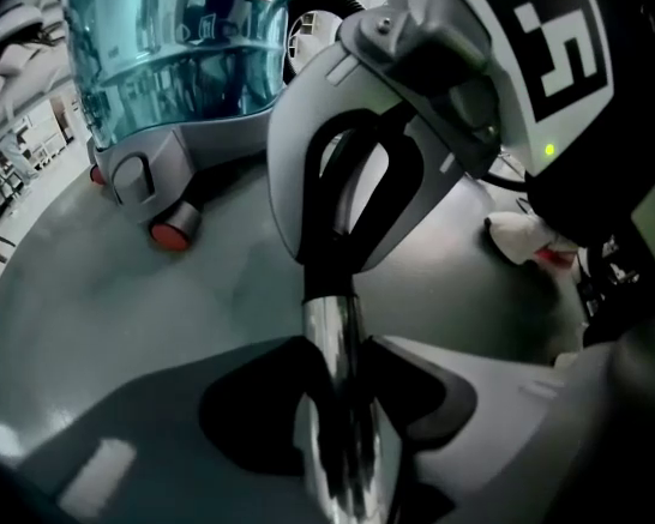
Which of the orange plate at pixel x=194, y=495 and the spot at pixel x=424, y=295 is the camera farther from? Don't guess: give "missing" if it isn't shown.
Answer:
missing
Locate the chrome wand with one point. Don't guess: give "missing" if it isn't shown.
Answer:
x=331, y=332
